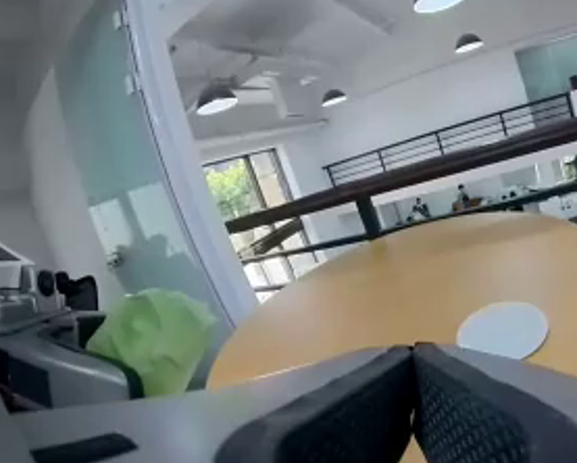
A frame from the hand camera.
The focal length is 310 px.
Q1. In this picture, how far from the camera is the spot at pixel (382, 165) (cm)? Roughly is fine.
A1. About 634cm

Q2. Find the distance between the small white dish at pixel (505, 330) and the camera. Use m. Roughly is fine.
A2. About 0.42m

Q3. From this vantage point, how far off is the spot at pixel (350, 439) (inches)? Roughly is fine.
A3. About 3in

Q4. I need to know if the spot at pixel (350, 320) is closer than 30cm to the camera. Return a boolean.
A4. False

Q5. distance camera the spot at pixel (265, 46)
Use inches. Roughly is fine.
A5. About 193in

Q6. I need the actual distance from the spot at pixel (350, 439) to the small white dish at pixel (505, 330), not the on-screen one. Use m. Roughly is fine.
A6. About 0.48m

